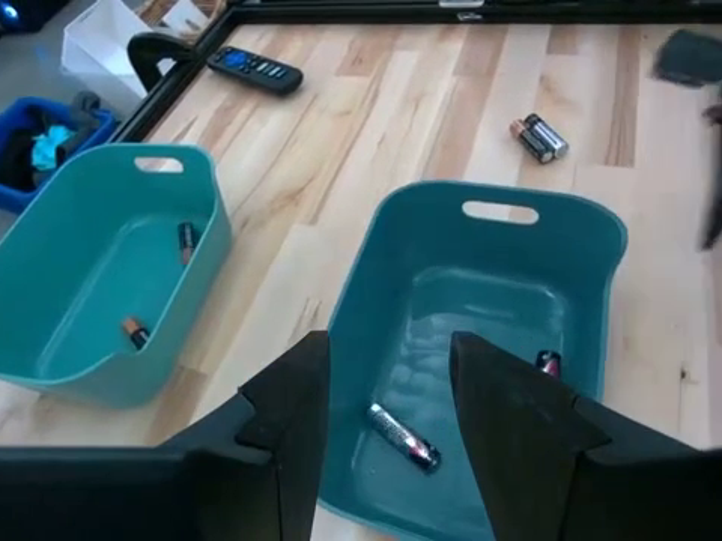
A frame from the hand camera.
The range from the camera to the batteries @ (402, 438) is 29 cm.
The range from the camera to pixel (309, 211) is 43 cm.
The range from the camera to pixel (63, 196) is 40 cm.
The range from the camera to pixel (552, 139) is 42 cm.
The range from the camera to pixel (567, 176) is 41 cm.
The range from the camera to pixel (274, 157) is 49 cm.
